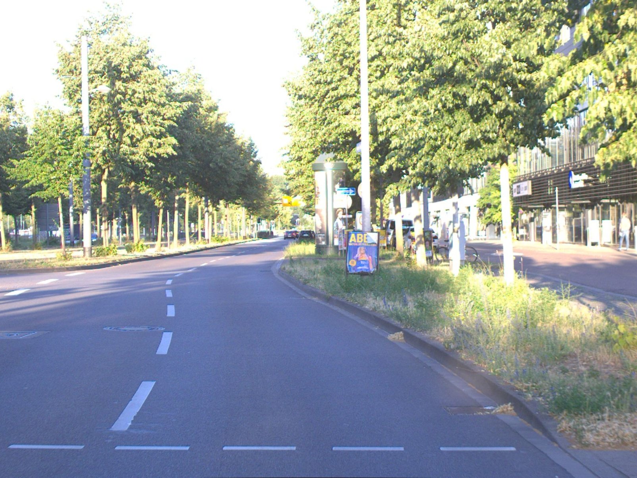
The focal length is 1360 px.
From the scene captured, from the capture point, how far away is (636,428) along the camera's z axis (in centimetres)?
936

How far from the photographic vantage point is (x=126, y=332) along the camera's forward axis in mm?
18554

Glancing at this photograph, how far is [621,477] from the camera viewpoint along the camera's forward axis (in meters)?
8.09

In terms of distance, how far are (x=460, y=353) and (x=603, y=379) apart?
2.46 meters

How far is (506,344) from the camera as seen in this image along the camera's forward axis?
1414cm

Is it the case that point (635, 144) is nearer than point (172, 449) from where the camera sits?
No

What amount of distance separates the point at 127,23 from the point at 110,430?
5159cm

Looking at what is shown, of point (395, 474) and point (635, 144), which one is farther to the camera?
point (635, 144)

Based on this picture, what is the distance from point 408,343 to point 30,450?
8511 millimetres

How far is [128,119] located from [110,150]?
1827 millimetres

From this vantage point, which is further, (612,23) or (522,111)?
(522,111)

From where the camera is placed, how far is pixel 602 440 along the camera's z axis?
9.07 meters

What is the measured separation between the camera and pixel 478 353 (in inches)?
540

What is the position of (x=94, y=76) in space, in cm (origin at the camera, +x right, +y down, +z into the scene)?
(-948, -686, 5782)

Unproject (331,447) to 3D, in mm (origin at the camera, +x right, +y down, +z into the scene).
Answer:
(90, 1395, 9177)

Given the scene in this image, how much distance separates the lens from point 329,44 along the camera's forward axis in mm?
37232

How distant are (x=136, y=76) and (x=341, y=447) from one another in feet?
165

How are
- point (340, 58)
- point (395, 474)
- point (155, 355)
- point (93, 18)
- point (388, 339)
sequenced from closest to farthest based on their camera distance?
point (395, 474)
point (155, 355)
point (388, 339)
point (340, 58)
point (93, 18)

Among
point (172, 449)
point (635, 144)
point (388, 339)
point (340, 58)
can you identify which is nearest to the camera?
point (172, 449)

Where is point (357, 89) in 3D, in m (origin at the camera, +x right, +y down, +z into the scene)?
(1.06, -4.04, 37.10)

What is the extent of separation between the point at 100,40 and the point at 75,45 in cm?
164

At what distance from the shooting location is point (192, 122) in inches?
2723

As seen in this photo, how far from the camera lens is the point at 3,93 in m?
79.7
